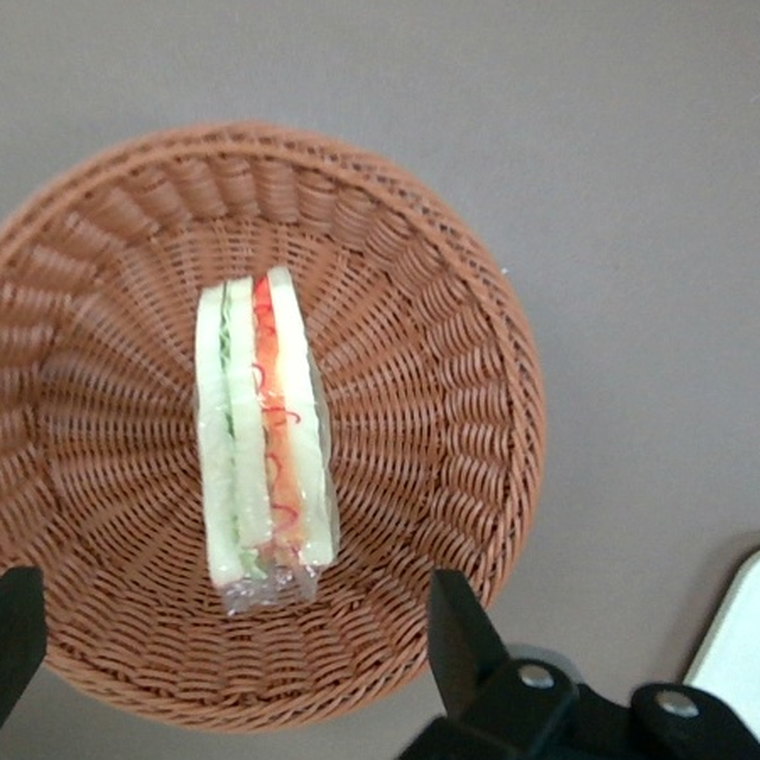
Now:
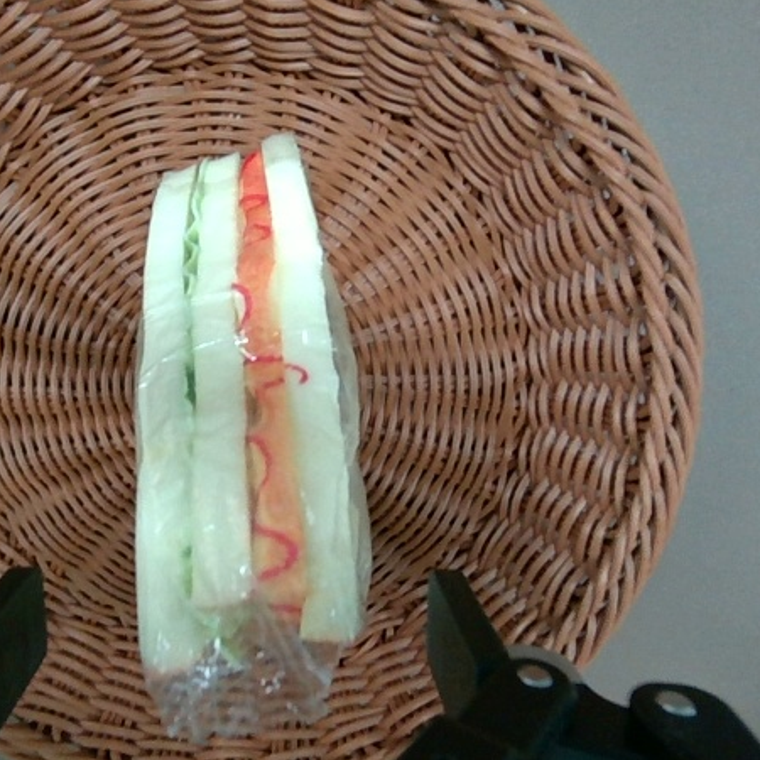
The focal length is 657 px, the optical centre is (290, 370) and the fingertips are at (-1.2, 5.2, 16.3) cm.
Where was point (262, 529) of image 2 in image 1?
[277, 505]
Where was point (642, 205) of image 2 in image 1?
[501, 314]
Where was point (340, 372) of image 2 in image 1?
[319, 416]
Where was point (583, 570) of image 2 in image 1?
[480, 548]
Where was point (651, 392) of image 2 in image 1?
[513, 429]
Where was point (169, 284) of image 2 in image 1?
[212, 363]
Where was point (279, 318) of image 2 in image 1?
[282, 384]
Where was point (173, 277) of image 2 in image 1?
[214, 359]
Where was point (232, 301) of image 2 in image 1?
[253, 374]
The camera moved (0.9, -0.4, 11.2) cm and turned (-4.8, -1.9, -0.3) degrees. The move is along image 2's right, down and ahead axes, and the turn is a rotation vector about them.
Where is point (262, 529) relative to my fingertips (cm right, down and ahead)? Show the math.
Match in image 1: (277, 505)
Lens distortion: small
Corrected for the turn = (277, 505) rotated by (4.8, 1.9, 0.3) degrees = (298, 448)
Parallax in y = 448 - 529 = -81 px
Pixels from centre = 448 - 370 = 78 px
Depth = (focal length * move down - pixels from centre * move ahead) / parallax = (657 * (-0.4) - 78 * 11.2) / (-81) = (-262.8 - 873.6) / (-81) = -1136.4 / (-81) = 14.0 cm
Right of the camera = (x - centre x) * depth / focal length = (262 - 290) * 14.0 / 657 = -0.6 cm
Down from the camera = (y - centre y) * depth / focal length = (529 - 370) * 14.0 / 657 = 3.4 cm
From the fingertips = (right, down, depth) - fingertips = (-0.6, 3.4, 14.0) - (-1.2, 5.2, 16.3) = (0.6, -1.8, -2.3) cm
Between the fingers? no
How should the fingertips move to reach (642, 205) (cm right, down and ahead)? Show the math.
Match in image 1: (501, 314)
Lens distortion: small
Corrected for the turn = (501, 314) rotated by (4.8, 1.9, 0.3) degrees = (528, 258)
Parallax in x = 528 - 642 = -114 px
Pixels from centre = 528 - 290 = 238 px
Depth = (focal length * move right - pixels from centre * move ahead) / parallax = (657 * 0.9 - 238 * 11.2) / (-114) = (591.3 - 2665.6) / (-114) = -2074.3 / (-114) = 18.2 cm
Right of the camera: about 9.9 cm
Down from the camera: about -4.6 cm
From the fingertips = (right, down, depth) - fingertips = (9.9, -4.6, 18.2) - (-1.2, 5.2, 16.3) = (11.1, -9.8, 1.9) cm
Between the fingers? no
